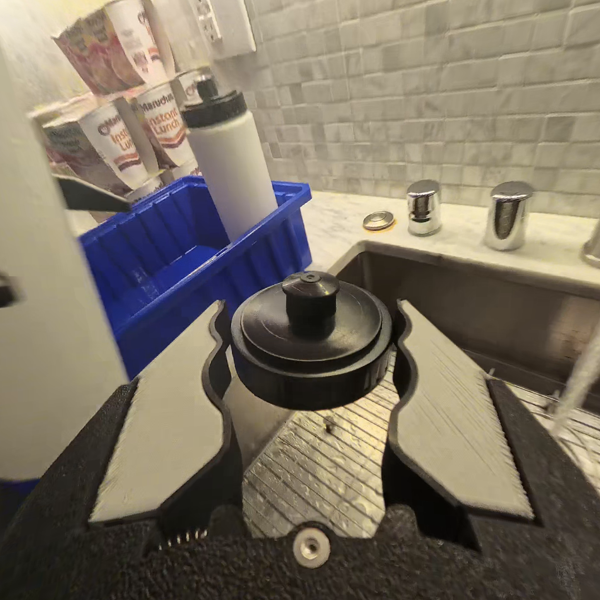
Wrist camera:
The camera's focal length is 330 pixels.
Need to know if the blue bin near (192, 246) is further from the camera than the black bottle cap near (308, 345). Yes.
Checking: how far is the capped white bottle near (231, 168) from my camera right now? Roughly 14.5 in from the viewpoint.
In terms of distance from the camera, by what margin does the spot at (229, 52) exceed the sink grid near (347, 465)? Just about 7.3 in.
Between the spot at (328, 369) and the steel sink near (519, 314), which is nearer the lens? The spot at (328, 369).
